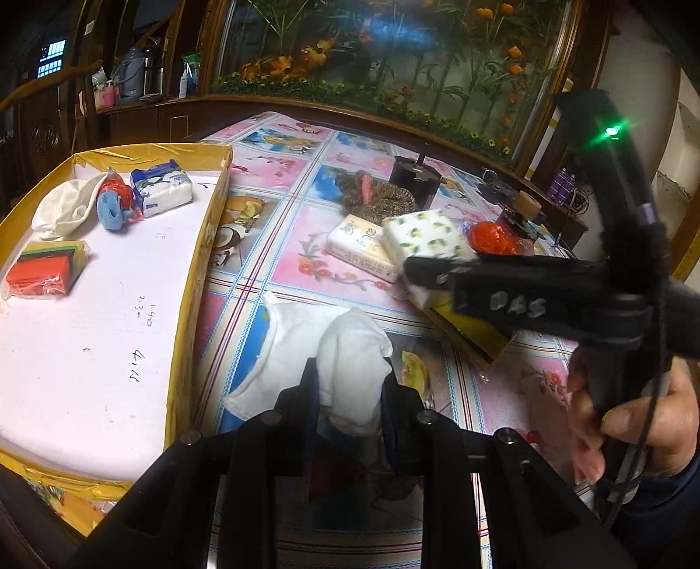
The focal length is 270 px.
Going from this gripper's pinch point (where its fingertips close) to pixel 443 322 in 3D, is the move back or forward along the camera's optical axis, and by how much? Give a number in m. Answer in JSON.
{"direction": "forward", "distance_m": 0.052}

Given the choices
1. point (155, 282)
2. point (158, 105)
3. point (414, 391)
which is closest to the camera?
point (414, 391)

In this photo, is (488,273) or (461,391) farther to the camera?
(461,391)

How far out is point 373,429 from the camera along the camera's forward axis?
0.334ft

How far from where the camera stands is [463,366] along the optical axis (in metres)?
0.174

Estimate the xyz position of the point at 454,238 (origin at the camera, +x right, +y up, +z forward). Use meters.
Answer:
(0.079, 0.042, 0.188)

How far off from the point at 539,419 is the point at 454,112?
4.939 ft

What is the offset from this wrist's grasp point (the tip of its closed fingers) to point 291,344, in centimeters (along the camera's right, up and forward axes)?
(-3.1, 0.8, 1.1)

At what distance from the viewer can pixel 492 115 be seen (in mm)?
1093

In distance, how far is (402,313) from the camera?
0.196 metres

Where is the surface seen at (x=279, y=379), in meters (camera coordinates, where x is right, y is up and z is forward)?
(-0.036, -0.043, 0.130)

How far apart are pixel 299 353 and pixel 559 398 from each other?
22.4cm

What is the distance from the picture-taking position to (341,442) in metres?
0.120

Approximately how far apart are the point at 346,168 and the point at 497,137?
1.343 metres

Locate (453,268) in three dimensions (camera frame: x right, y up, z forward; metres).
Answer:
(0.057, 0.015, 0.140)

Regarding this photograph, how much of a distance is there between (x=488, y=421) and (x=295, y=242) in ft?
0.668

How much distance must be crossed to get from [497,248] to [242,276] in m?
0.223

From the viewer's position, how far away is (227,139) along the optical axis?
36.2 cm

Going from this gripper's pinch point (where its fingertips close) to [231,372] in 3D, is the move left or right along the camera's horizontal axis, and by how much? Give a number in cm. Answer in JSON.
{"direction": "left", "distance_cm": 6.3}

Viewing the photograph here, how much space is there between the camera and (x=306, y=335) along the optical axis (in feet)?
0.460

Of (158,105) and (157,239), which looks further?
(158,105)

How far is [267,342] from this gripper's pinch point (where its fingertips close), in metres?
0.049

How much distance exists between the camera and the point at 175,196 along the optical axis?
19.9 centimetres

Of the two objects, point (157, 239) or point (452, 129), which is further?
point (452, 129)

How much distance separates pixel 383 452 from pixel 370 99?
1457mm

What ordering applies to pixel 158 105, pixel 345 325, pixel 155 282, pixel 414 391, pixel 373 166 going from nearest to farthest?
pixel 414 391 → pixel 345 325 → pixel 155 282 → pixel 373 166 → pixel 158 105

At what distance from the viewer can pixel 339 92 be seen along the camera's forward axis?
108.0 centimetres
